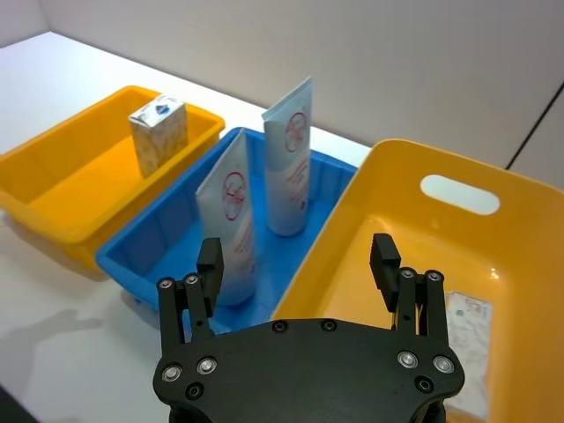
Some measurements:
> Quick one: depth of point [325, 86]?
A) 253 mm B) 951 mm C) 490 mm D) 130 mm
C)
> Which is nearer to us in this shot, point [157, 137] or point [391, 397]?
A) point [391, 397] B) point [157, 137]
A)
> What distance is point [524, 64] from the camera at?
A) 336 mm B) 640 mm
A)
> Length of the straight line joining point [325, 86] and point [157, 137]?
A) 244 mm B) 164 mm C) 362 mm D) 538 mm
A)
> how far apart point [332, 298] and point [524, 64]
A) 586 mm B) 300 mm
B)
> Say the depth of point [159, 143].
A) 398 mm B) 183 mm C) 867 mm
A)
